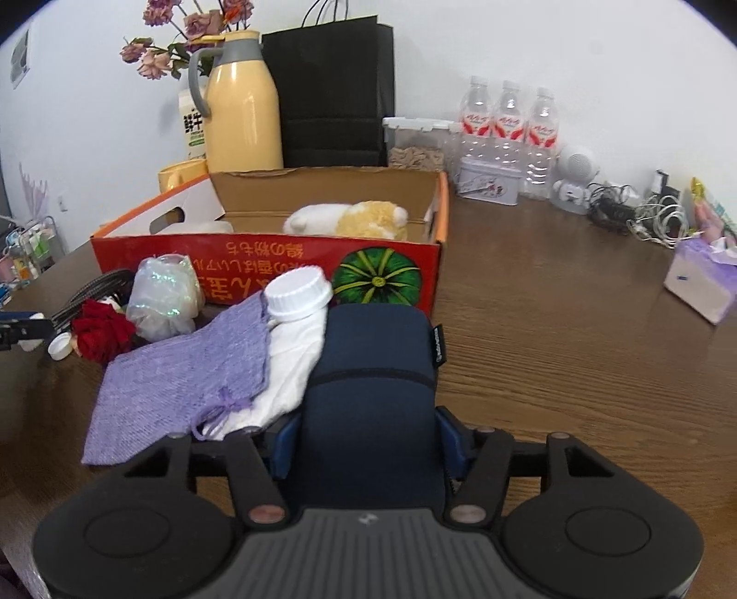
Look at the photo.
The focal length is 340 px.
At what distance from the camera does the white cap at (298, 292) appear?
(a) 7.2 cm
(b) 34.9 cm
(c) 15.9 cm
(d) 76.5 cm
c
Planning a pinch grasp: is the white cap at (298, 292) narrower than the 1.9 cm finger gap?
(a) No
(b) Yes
a
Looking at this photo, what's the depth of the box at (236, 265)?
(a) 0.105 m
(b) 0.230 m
b
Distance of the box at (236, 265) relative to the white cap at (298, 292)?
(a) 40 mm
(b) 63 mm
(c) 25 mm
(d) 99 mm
d
